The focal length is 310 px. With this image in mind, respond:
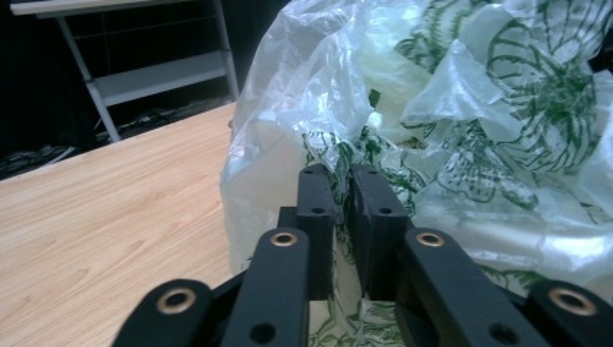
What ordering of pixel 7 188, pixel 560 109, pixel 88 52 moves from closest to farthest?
pixel 560 109, pixel 7 188, pixel 88 52

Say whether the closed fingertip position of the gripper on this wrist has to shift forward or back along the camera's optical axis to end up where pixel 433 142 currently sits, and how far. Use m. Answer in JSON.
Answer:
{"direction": "forward", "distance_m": 0.036}

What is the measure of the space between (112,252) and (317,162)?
27.7 centimetres

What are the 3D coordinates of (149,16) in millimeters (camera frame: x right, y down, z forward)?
(-791, -792, 1568)

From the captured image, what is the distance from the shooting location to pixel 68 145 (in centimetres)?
165.2

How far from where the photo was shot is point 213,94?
203.9 centimetres

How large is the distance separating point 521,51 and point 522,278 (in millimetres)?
102

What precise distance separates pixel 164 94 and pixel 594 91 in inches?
80.09

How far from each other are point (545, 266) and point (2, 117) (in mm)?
2072

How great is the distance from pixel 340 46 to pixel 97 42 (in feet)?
5.82

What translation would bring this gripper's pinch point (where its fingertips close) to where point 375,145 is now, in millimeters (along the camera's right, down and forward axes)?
(21, -20, 27)

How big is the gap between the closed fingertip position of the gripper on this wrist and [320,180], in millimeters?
20

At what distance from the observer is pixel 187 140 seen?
0.46 meters

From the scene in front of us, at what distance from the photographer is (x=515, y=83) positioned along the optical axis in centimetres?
15.0

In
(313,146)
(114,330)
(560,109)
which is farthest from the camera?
(114,330)

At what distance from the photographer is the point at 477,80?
15.3cm

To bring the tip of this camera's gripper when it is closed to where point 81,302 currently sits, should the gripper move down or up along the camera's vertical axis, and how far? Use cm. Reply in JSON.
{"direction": "down", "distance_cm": 9.9}

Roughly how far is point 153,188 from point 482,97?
0.35 m

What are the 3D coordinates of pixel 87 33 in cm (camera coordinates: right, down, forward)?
(-102.2, -65.2, 145.0)

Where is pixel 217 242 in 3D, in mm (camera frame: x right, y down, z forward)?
(-86, 66, 302)

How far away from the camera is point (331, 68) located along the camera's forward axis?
148mm

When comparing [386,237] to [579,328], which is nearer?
[579,328]

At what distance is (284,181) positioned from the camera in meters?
0.13

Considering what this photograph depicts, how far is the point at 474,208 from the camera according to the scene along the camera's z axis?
13.4 cm

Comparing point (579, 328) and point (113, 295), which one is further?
point (113, 295)

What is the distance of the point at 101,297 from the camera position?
0.849 ft

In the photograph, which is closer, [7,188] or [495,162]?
[495,162]
